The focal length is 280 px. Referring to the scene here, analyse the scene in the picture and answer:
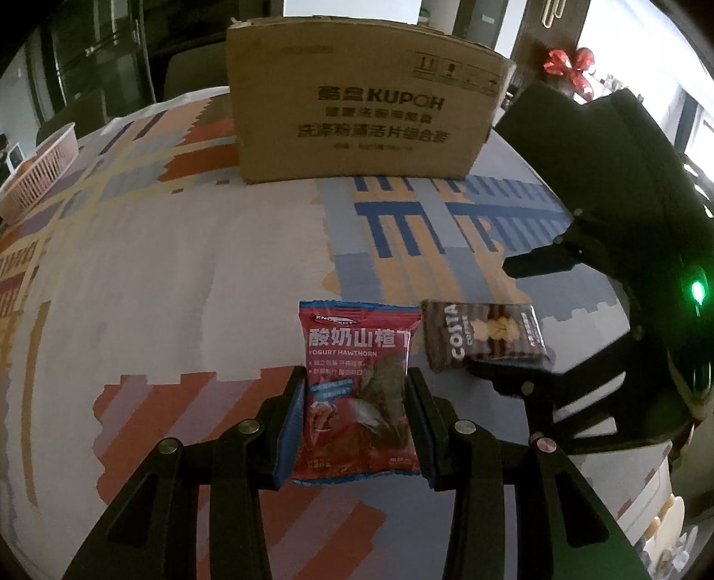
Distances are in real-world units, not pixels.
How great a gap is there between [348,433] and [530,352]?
0.468 feet

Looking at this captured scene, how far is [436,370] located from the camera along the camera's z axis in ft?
0.53

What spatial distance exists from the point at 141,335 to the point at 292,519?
150 millimetres

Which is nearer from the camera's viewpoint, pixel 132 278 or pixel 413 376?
pixel 413 376

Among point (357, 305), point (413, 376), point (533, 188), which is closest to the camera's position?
point (413, 376)

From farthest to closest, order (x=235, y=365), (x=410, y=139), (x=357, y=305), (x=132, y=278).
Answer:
(x=410, y=139) > (x=132, y=278) > (x=235, y=365) > (x=357, y=305)

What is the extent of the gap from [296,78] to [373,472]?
24.2 cm

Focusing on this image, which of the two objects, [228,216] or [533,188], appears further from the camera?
[533,188]

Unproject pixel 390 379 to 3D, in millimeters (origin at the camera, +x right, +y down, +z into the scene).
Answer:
(14, 36, 111)

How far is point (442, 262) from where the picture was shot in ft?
0.68

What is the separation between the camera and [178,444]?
6.1cm

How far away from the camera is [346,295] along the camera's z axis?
182mm

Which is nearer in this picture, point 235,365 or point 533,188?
point 235,365

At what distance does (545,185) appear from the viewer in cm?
32.0

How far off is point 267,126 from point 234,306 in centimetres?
14.4

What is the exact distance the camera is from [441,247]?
21.7cm

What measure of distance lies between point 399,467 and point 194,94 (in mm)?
708

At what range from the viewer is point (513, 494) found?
0.12m

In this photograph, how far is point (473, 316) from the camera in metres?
0.17

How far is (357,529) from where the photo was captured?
105 millimetres

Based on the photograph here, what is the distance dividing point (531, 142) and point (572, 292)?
610 millimetres

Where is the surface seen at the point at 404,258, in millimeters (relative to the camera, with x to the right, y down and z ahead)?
(35, -23, 206)

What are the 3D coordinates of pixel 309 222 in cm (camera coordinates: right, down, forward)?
(-3.7, -5.3, 21.6)
